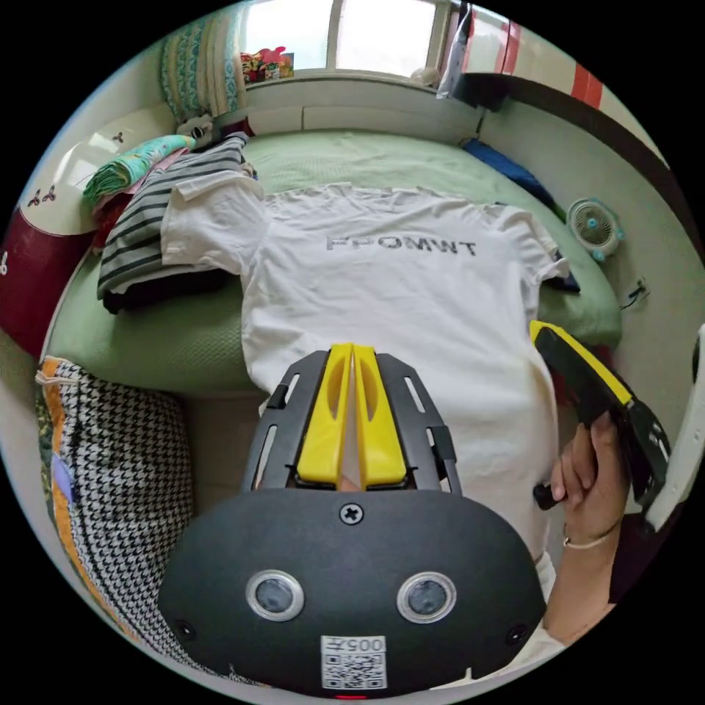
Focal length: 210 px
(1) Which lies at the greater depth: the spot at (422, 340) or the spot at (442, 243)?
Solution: The spot at (442, 243).
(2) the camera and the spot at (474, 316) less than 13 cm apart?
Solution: No.
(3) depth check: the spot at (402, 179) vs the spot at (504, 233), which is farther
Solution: The spot at (402, 179).
